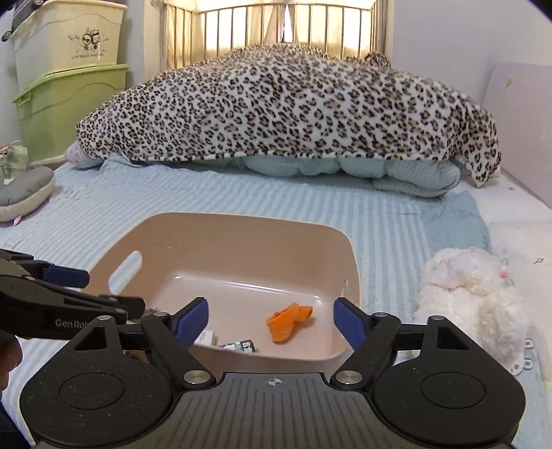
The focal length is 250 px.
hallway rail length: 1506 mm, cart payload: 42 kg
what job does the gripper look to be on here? It looks like it's picking items out of, or putting them into, an open bin on a bed.
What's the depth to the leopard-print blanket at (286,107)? 24.8 inches
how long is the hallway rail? 1506 mm
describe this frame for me A black gripper is over a beige bin holding a few small items, including an orange one, on a light blue bed with a leopard-print blanket at the back.
